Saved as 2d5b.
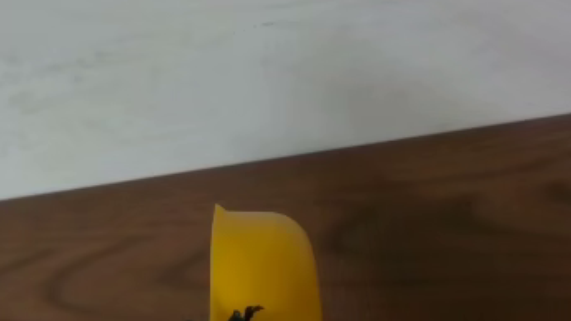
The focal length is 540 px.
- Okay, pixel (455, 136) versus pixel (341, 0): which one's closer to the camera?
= pixel (341, 0)
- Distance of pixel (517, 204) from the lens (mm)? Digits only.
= 437
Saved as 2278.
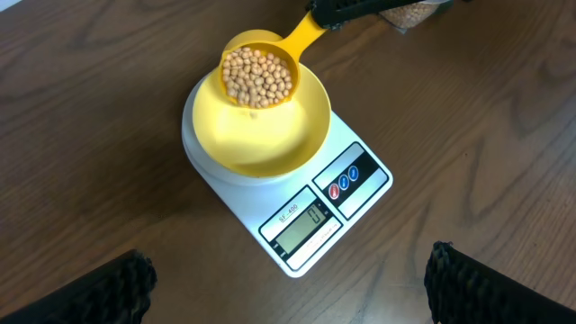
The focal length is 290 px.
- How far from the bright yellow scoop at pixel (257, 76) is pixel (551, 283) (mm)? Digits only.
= 370
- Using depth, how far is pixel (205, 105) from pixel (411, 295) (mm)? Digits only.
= 274
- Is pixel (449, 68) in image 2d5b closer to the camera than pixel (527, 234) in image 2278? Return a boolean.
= False
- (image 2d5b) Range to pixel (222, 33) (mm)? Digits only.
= 388
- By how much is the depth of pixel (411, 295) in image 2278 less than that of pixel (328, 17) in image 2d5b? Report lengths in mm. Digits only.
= 97
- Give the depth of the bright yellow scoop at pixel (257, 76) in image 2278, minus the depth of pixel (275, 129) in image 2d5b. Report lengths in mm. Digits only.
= -235
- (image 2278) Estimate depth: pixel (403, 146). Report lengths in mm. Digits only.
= 344
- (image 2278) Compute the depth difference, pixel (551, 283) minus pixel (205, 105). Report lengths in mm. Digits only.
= 47
